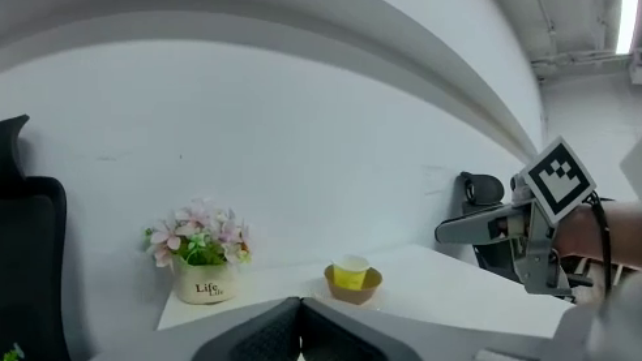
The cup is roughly 63mm across.
